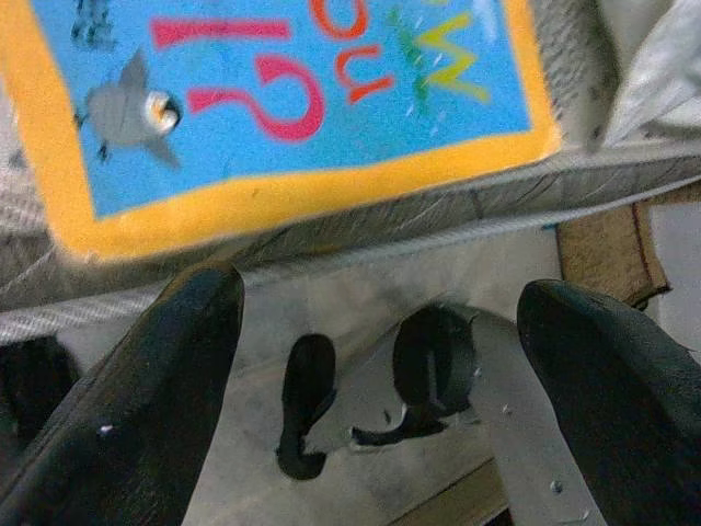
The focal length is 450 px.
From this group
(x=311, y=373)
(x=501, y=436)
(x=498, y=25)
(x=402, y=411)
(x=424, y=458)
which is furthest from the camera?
(x=424, y=458)

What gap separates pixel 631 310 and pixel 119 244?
0.108m

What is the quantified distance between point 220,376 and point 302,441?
1.791 ft

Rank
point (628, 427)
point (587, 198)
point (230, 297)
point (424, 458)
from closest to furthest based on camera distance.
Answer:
point (628, 427) → point (230, 297) → point (587, 198) → point (424, 458)

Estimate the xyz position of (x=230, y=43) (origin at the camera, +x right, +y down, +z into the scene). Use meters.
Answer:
(-0.031, -0.056, 0.111)

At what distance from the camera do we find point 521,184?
0.202 meters

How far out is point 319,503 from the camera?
64.0cm

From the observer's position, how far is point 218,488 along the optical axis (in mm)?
567

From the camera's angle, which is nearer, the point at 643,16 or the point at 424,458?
the point at 643,16

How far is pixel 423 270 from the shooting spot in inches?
27.62

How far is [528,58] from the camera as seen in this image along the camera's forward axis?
0.166 meters

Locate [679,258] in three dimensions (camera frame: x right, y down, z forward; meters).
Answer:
(0.685, -0.012, 0.920)

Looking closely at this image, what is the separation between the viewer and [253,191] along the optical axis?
11.6cm

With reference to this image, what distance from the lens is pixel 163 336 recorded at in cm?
6.7

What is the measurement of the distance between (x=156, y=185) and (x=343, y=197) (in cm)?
5.1

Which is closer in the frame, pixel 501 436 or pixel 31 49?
pixel 31 49

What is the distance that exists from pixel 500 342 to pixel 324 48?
0.741 feet

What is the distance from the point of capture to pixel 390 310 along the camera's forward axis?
2.225 ft

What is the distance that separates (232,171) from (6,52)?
51 millimetres

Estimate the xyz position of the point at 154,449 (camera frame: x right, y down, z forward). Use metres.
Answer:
(-0.028, 0.026, 0.061)

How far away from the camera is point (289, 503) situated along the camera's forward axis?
0.618 metres

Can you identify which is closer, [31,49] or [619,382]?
[619,382]

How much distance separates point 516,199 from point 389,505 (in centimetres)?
63.1
